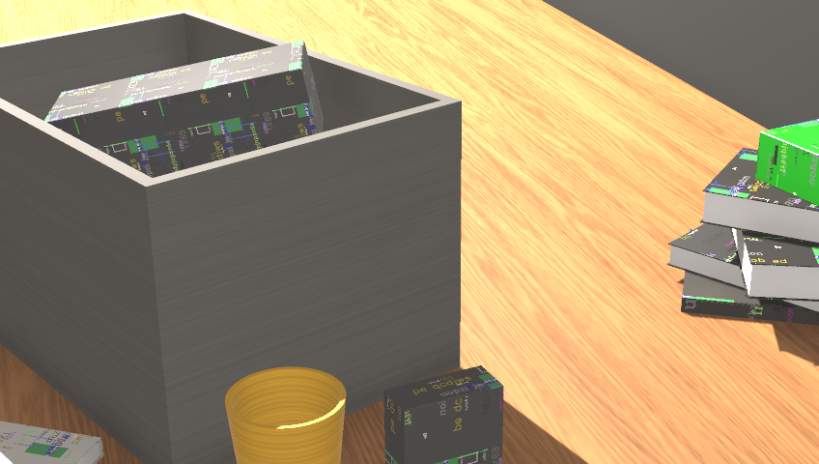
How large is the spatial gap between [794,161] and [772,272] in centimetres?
10.5

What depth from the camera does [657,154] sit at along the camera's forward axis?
4.865ft

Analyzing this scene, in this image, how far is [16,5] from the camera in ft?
7.181

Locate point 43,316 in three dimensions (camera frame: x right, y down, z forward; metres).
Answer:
(-0.276, 0.064, 0.984)

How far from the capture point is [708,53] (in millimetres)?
1672

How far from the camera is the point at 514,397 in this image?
988 mm

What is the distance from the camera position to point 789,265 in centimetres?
104.7

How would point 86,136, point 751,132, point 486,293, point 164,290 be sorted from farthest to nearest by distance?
point 751,132
point 486,293
point 86,136
point 164,290

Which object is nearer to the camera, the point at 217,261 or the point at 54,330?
the point at 217,261

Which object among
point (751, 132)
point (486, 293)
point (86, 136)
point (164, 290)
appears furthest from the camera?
point (751, 132)

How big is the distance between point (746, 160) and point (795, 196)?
9.1 centimetres

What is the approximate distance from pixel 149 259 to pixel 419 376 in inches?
10.71

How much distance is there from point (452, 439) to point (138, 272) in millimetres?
228

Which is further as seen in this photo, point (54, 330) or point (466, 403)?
point (54, 330)

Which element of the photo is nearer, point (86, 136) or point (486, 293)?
point (86, 136)

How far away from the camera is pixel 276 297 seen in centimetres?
88.8

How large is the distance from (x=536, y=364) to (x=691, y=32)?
81.3 cm

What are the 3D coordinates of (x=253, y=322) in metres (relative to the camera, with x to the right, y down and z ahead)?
(-0.106, 0.061, 0.881)

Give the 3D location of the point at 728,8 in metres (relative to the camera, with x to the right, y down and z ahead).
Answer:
(0.395, -0.277, 1.610)

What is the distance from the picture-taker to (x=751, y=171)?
1.158m

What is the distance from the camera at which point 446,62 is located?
72.50 inches

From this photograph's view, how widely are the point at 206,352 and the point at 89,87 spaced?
10.67 inches

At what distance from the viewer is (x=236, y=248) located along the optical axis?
853mm
